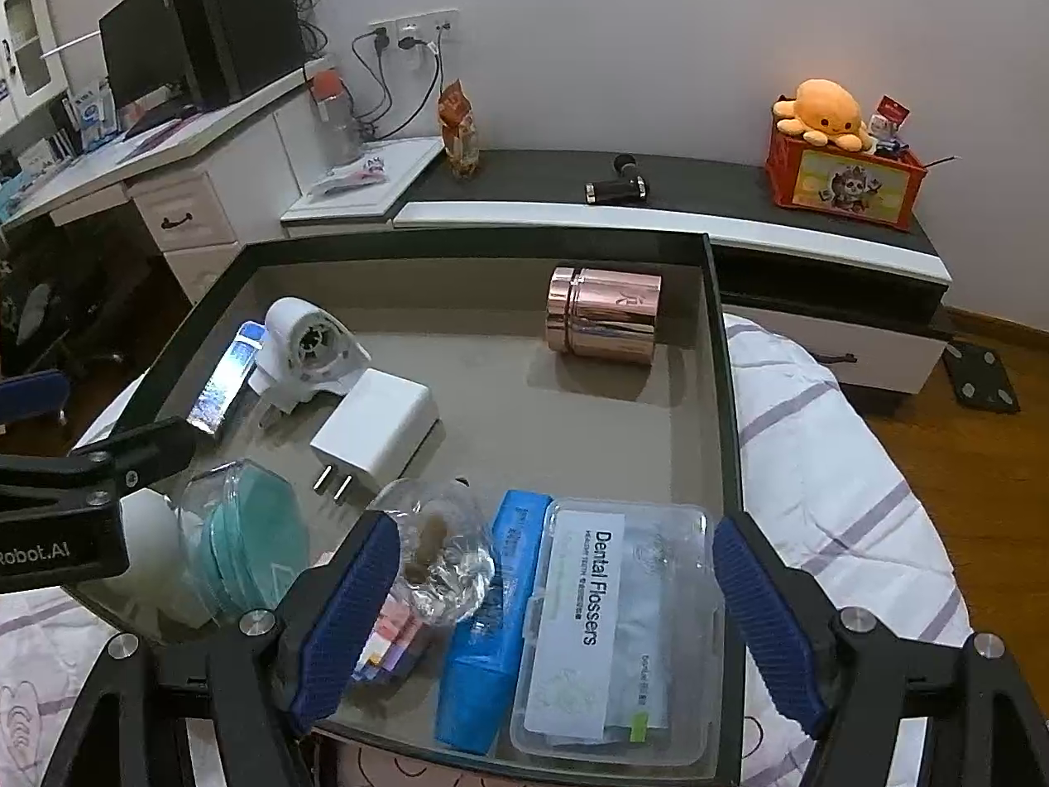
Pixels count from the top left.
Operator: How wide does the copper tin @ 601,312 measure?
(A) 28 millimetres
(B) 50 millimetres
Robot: (B) 50 millimetres
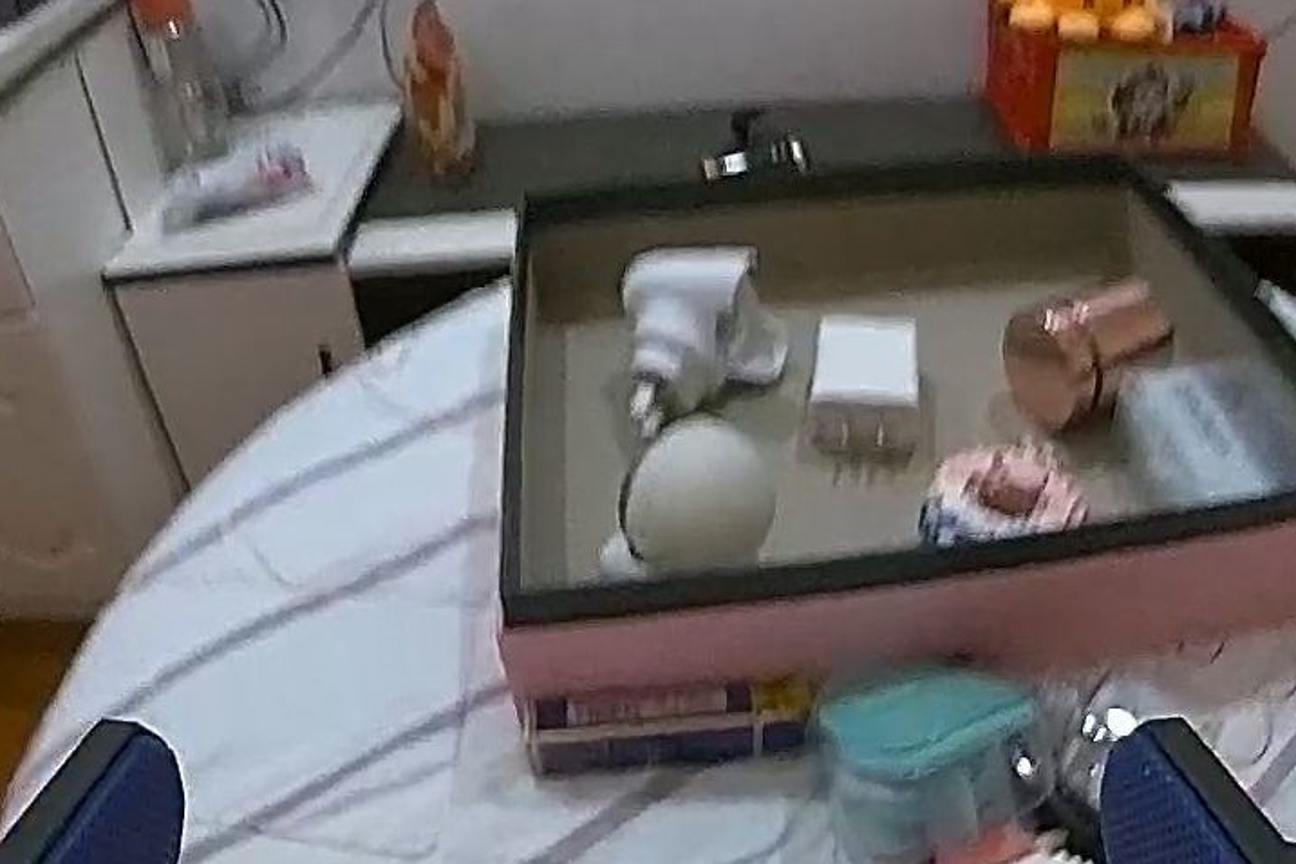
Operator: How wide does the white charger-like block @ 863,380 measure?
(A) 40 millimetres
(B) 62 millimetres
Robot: (A) 40 millimetres
